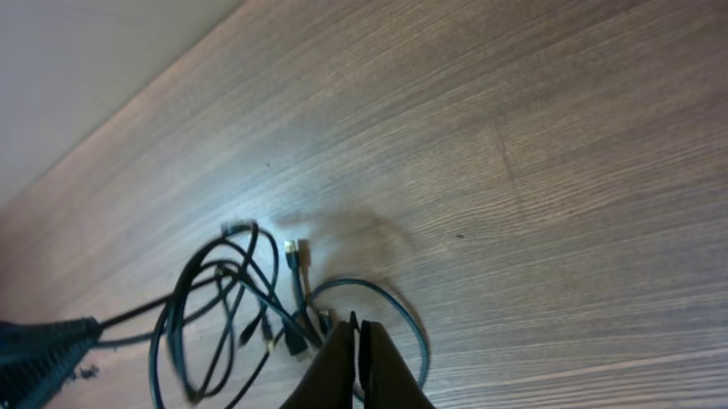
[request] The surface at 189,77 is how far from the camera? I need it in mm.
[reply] Roughly 519 mm.
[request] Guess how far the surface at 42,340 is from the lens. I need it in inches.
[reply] About 9.3 in.
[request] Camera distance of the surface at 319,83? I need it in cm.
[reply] Close to 42.0 cm.
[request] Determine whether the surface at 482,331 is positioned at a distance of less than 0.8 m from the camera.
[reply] yes
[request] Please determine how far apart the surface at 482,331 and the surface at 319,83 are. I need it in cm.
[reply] Best guess: 31.0 cm.
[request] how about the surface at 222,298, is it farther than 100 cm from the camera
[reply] no
